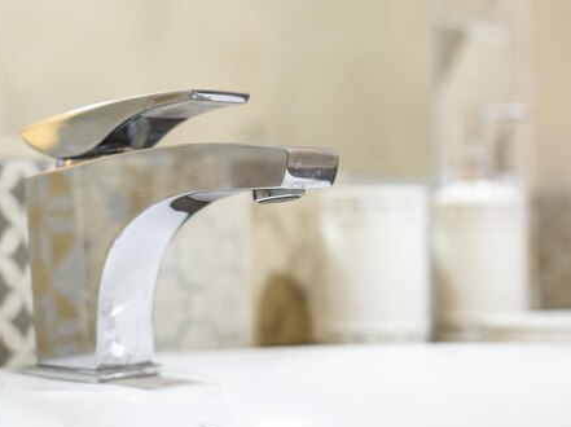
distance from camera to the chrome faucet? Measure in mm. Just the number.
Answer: 677
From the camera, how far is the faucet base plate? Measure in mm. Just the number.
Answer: 673
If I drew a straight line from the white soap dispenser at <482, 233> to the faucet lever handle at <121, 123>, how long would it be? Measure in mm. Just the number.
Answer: 412
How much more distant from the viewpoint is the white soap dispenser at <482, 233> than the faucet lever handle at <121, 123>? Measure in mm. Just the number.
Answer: 368
